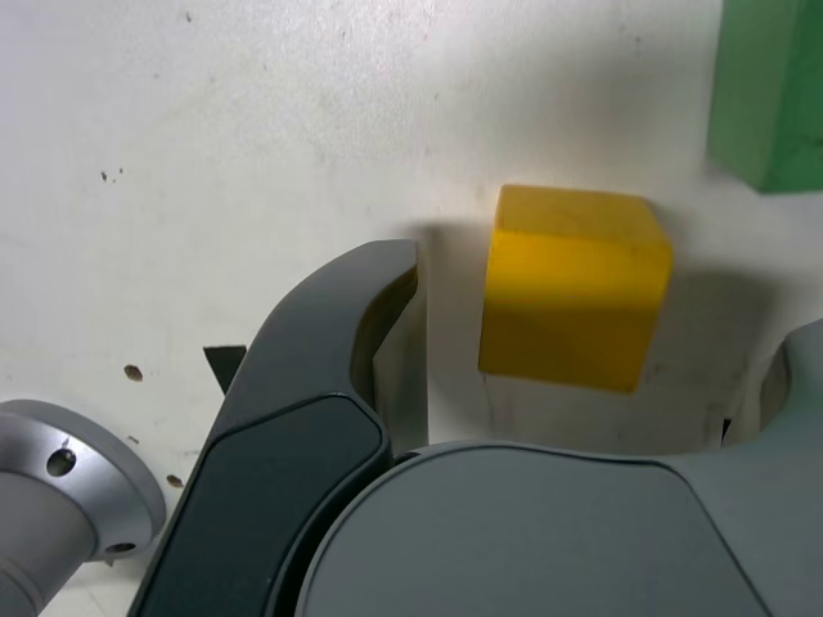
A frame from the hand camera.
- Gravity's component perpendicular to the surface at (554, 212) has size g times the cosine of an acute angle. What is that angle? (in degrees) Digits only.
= 90
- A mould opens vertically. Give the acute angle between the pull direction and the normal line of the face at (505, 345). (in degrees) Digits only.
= 3
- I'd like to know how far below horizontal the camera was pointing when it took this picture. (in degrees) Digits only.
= 58
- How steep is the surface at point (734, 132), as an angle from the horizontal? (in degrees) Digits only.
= 88
